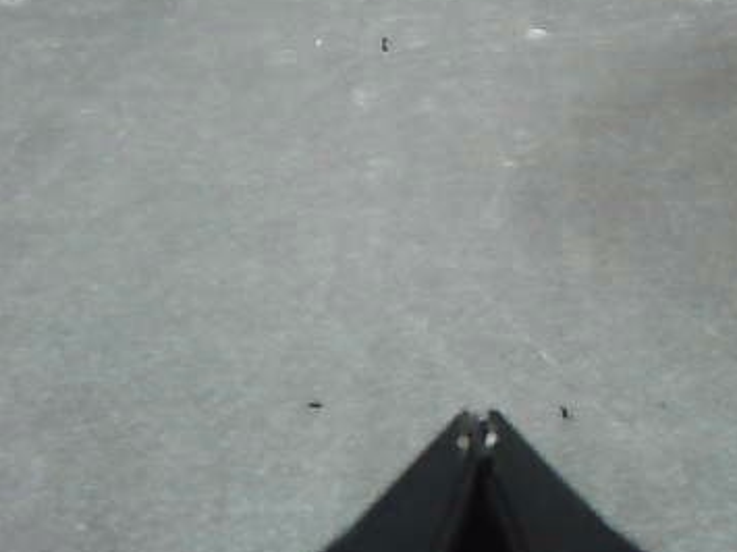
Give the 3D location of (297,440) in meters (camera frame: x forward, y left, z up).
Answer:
(0.269, 0.019, -0.046)

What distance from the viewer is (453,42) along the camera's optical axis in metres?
0.469

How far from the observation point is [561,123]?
39.7cm

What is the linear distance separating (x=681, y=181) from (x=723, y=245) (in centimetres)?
4.3

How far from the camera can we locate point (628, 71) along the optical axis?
0.429 m

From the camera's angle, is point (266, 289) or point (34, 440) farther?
point (266, 289)

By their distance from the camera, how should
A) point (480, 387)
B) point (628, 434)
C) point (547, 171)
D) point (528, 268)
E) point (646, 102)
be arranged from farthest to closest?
point (646, 102)
point (547, 171)
point (528, 268)
point (480, 387)
point (628, 434)

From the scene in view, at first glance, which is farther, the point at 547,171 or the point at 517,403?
the point at 547,171

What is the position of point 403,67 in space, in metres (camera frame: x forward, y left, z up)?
(0.448, -0.017, 0.100)

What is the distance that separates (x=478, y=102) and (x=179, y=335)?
0.181 metres

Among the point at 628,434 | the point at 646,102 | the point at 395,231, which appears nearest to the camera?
the point at 628,434

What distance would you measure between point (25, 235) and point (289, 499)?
16.4 cm

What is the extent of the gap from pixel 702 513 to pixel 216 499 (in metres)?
0.126

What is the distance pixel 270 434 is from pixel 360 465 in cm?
2.9

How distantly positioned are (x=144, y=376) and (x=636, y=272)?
16.2cm

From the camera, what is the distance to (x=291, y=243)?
34.2 cm

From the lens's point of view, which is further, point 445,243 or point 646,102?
point 646,102

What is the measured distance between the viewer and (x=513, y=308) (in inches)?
11.98

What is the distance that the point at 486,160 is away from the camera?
1.234 ft

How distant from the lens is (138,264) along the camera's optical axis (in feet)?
1.112

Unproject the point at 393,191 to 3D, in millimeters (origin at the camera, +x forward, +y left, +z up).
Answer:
(365, -10, 33)

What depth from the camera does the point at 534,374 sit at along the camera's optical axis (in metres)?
0.280

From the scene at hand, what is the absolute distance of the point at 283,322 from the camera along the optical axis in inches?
12.14
